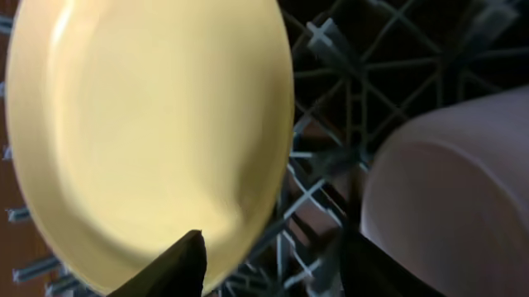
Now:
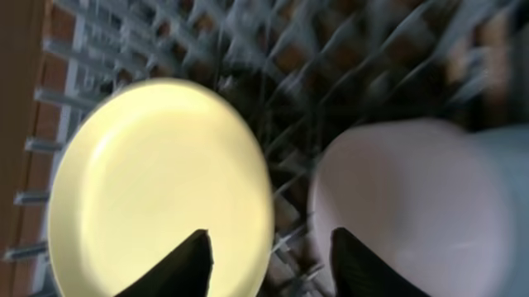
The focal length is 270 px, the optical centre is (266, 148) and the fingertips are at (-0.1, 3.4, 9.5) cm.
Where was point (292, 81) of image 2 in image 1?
[319, 27]
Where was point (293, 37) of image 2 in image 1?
out of view
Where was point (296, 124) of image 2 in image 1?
[330, 92]
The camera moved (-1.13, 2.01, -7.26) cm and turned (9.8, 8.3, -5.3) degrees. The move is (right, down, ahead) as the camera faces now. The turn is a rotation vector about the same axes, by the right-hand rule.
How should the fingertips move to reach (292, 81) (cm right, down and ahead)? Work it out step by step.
Match in image 1: (319, 27)
Lens distortion: small
With the camera's turn undone = (319, 27) rotated by (-9.8, -8.3, 5.3) degrees = (285, 84)
Parallax in x = 285 − 292 = -7 px, too small to triangulate
Depth by eye ≈ 27.0 cm
Right of the camera = (x − centre x) × depth ÷ focal length = (292 − 266) × 27.0 ÷ 270 = 2.6 cm
Down from the camera = (y − centre y) × depth ÷ focal length = (81 − 148) × 27.0 ÷ 270 = -6.7 cm
Offset = (right, down, depth) − fingertips = (2.6, -6.7, 27.0) − (-0.1, 3.4, 9.5) = (2.7, -10.1, 17.5) cm
Would closing now pinch that exact spot? no
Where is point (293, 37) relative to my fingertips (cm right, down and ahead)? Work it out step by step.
Match in image 1: out of view, so can't triangulate
Depth by eye ≈ 27.7 cm
Right of the camera ≈ 2.9 cm
Down from the camera ≈ -11.5 cm
Offset = (right, down, depth) − fingertips = (2.9, -11.5, 27.7) − (-0.1, 3.4, 9.5) = (3.0, -14.9, 18.2) cm
Would closing now pinch that exact spot? no
